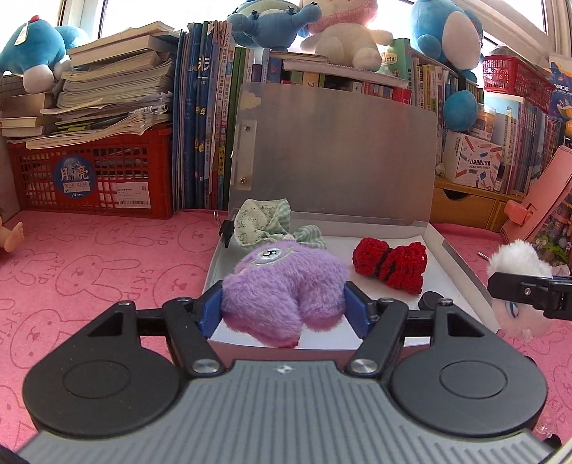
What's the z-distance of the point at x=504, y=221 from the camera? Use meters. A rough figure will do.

0.43 m.

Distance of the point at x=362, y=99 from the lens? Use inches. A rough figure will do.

Around 14 in.

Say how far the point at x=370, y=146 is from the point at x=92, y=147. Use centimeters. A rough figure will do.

Looks like 42 cm.

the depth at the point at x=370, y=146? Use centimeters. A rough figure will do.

Its depth is about 37 cm.

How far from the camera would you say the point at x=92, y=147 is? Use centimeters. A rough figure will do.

Somewhere near 32 cm.

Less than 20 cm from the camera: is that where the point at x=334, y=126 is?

no

